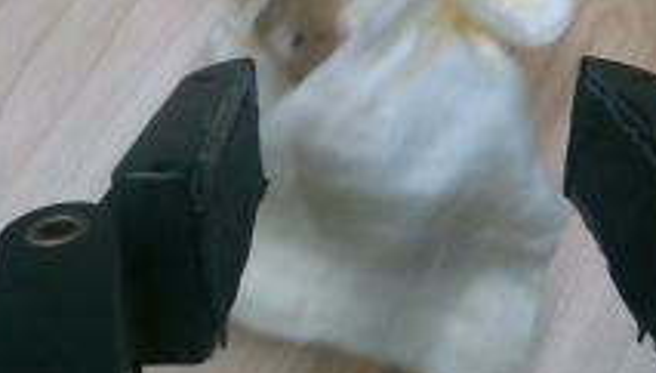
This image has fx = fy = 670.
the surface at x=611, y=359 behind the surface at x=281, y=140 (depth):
3 centimetres
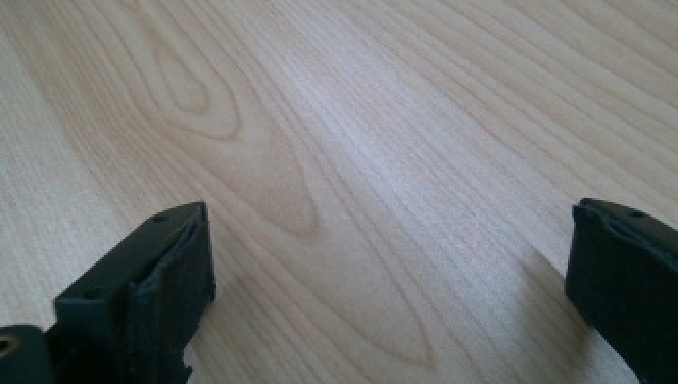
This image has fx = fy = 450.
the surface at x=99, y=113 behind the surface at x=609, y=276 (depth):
5 centimetres
